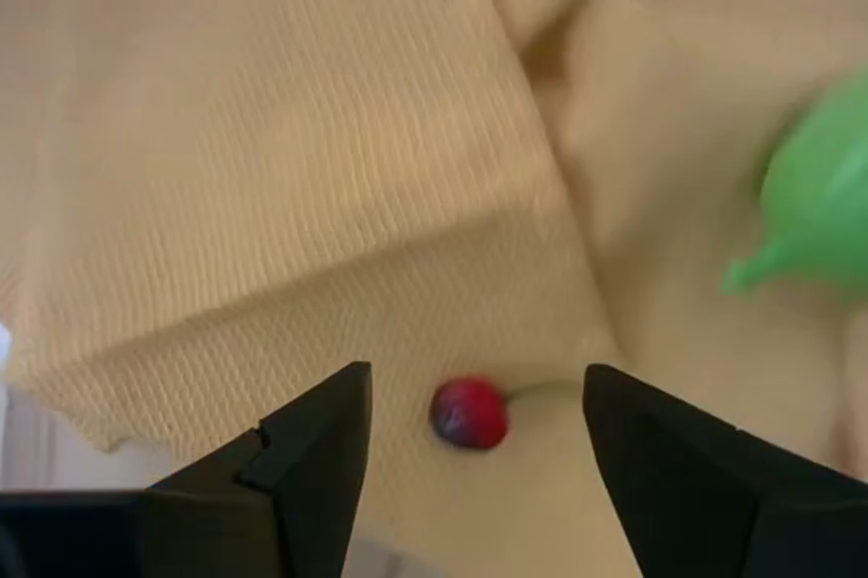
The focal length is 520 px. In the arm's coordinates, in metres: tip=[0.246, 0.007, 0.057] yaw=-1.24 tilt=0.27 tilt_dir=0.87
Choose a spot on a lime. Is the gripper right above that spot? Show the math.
Lime: pixel (862, 183)
Going straight down, the gripper lands at: (490, 329)
Error right in the picture ≈ 0.085 m
Error up in the picture ≈ 0.043 m
Picture right, in the arm's axes = (cos(yaw), sin(yaw)) = (cos(-1.24), sin(-1.24)) = (0.325, -0.946)
Picture up, in the arm's axes = (-sin(yaw), cos(yaw)) = (0.946, 0.325)
Move = error right * picture right + error up * picture up = 0.085 * (0.325, -0.946) + 0.043 * (0.946, 0.325) = (0.068, -0.066) m
Target = tip + move = (0.246, 0.007) + (0.068, -0.066) = (0.314, -0.059) m
Length of the move = sqrt(0.068^2 + (-0.066)^2) = 0.095 m
Lined up (within 0.02 m)? 0.095 >= 0.02, so no
